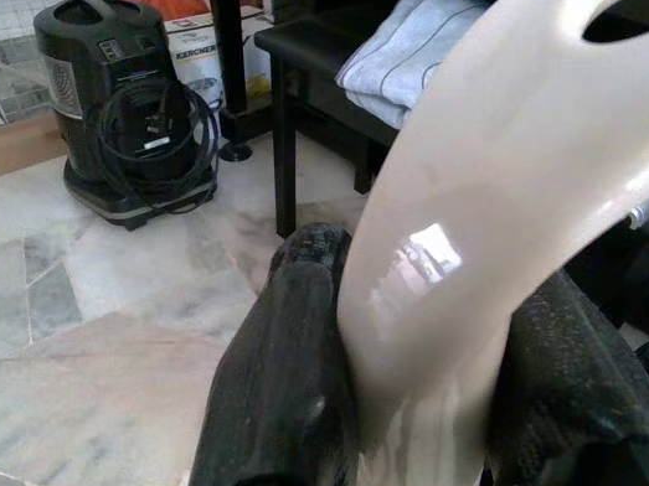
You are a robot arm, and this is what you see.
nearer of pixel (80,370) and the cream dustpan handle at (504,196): cream dustpan handle at (504,196)
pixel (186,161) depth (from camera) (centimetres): 107.2
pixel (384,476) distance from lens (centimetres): 7.5
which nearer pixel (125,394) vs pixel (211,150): pixel (125,394)
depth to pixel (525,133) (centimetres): 8.0
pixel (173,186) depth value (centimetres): 106.9
